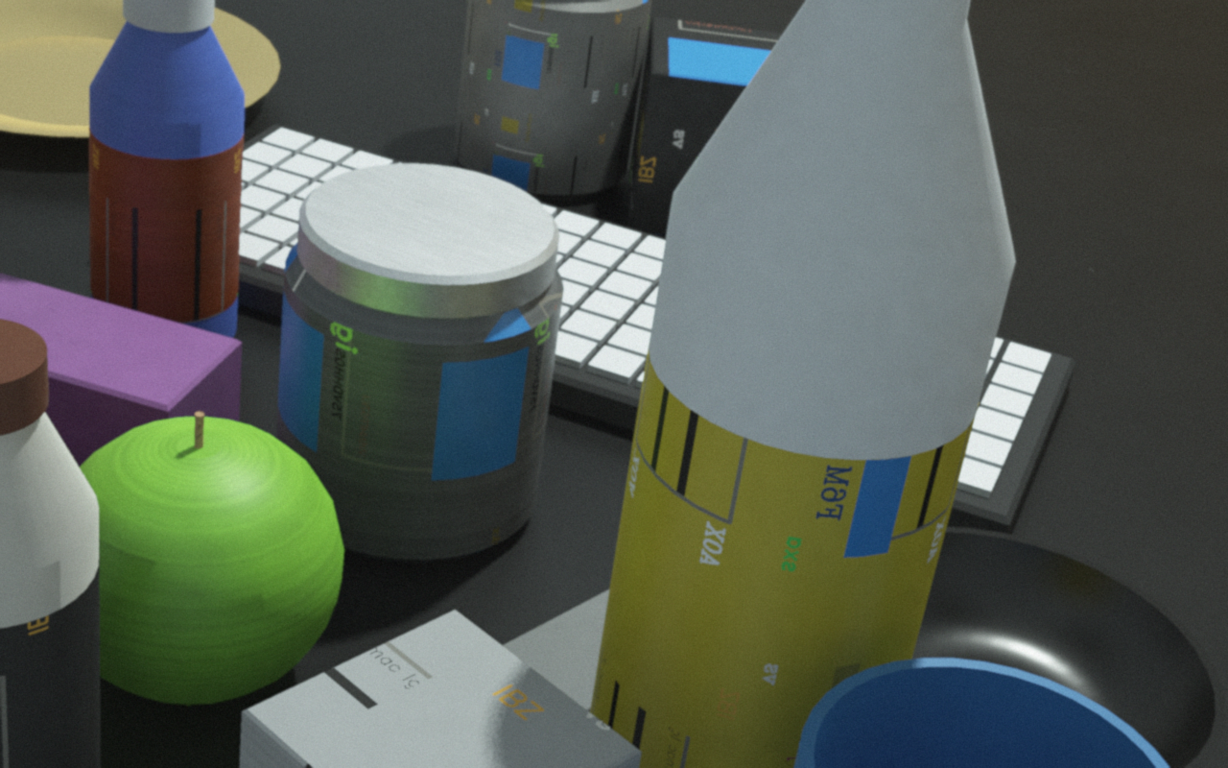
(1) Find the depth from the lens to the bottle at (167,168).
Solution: 66.0 cm
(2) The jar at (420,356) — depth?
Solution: 56.8 cm
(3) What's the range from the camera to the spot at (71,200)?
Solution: 79.6 cm
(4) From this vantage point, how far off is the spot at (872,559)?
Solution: 43.0 cm
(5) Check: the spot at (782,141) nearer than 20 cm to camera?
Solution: no
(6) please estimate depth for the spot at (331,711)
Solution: 41.6 cm
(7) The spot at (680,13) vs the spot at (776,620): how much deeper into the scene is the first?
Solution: 64.7 cm
